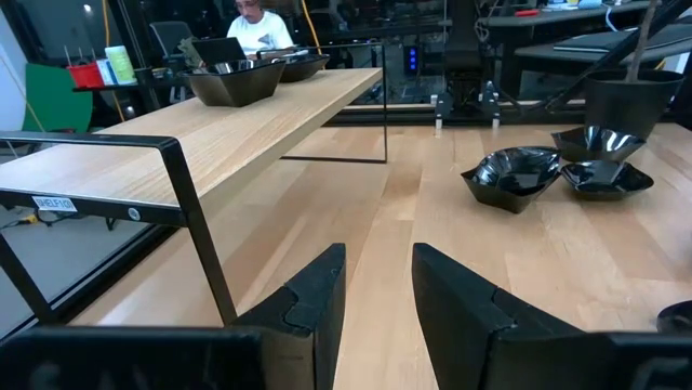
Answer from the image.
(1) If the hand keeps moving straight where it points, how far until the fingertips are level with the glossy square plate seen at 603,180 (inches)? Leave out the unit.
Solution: 11.4
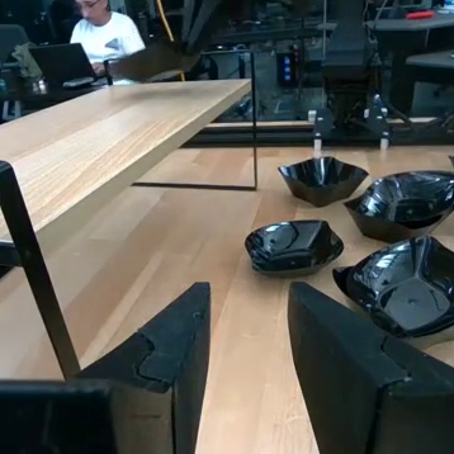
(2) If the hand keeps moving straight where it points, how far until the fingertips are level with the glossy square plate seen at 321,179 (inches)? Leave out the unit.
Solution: 15.8
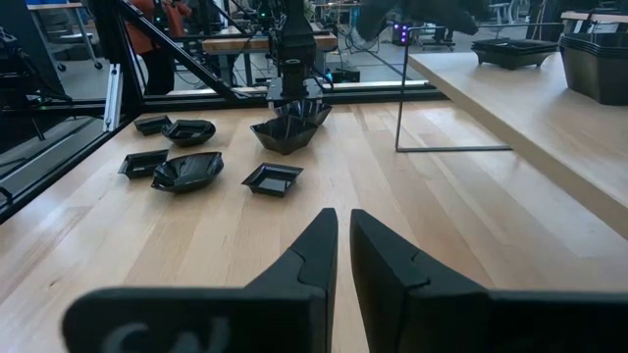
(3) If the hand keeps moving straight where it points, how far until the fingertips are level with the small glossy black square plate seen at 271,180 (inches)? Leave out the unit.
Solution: 12.0
